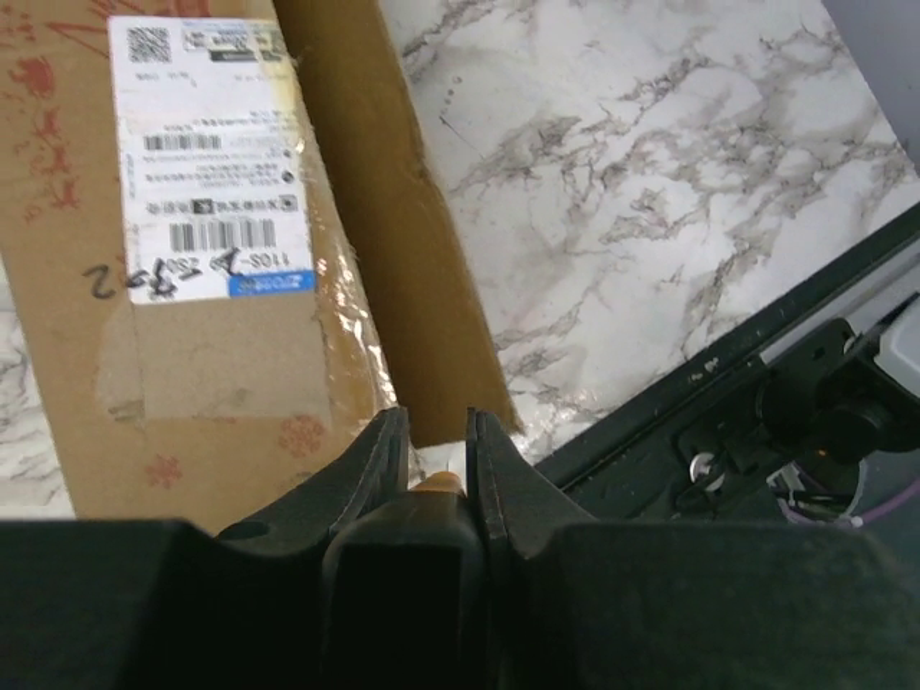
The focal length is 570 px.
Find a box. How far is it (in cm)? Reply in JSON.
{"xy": [196, 401], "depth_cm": 23.5}
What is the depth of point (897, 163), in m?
0.523
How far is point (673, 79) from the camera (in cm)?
47.0
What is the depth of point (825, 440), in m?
0.365
